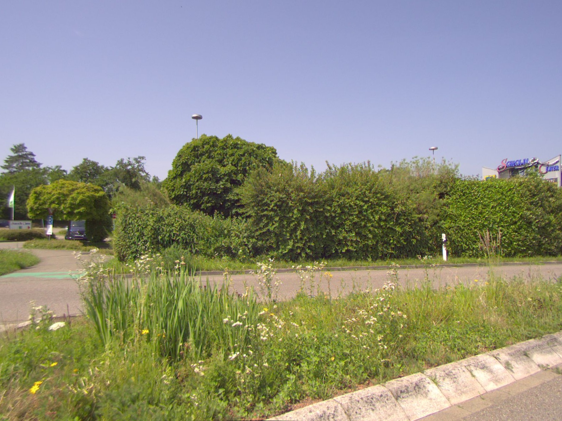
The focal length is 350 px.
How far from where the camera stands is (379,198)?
42.0 ft

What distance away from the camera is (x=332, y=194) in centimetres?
1268

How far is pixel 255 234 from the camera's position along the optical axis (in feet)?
40.4

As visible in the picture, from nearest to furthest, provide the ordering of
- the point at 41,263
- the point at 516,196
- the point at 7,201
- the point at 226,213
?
the point at 41,263 → the point at 226,213 → the point at 516,196 → the point at 7,201

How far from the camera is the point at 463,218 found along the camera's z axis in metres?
15.1

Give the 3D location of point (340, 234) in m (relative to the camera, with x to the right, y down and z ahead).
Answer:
(2.10, 0.82, 12.50)

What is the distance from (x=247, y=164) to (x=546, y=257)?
43.9ft

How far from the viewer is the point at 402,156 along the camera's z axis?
16.2 meters

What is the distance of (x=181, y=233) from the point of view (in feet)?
37.6

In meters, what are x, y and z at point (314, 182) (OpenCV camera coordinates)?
(1.13, -0.91, 11.95)

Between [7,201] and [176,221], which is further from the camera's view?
[7,201]

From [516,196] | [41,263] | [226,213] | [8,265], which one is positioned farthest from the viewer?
[516,196]

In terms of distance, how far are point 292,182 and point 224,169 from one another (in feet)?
11.3

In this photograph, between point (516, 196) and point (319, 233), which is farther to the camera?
point (516, 196)

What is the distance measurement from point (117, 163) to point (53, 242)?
59.9 m

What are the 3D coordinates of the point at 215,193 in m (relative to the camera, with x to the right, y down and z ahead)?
(-2.69, -0.67, 13.92)

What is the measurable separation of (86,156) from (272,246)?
78948mm

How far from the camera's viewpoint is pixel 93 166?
77729mm

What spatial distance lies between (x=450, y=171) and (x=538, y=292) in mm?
11023

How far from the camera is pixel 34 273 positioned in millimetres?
9438

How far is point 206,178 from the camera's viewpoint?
13787 millimetres

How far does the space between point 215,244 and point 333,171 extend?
556 cm
